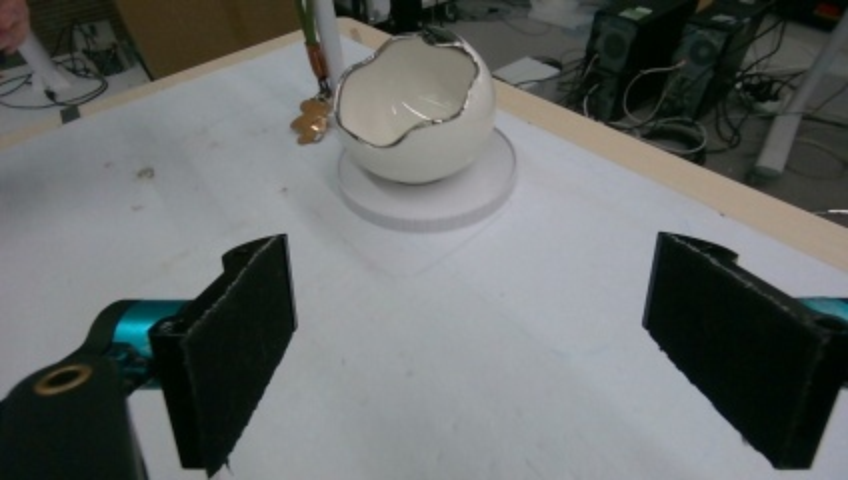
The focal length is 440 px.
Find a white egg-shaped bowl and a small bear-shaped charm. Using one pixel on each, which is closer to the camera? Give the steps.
White egg-shaped bowl: at (417, 107), depth ≈ 39.8 cm
Small bear-shaped charm: at (311, 125), depth ≈ 46.2 cm
Comparison: 39.8 < 46.2
Closer: white egg-shaped bowl
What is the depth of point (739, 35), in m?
1.38
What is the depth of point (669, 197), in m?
0.37
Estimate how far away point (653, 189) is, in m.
0.38
